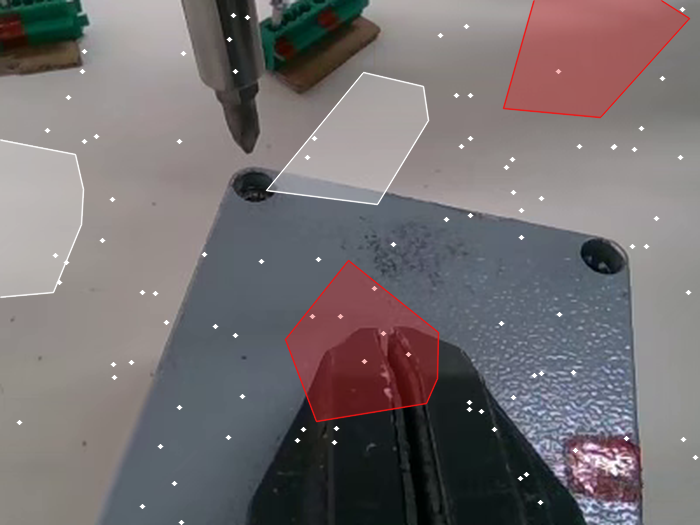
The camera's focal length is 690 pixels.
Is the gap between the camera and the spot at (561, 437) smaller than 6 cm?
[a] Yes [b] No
b
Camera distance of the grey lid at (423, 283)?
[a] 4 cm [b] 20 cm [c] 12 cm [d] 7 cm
c
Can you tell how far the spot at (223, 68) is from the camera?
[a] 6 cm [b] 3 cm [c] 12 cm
c
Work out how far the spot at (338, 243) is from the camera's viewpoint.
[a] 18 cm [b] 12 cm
b
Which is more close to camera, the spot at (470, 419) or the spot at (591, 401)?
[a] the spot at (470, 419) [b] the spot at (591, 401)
a
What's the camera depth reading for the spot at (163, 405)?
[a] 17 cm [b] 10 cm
b
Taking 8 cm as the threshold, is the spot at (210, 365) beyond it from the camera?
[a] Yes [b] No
a
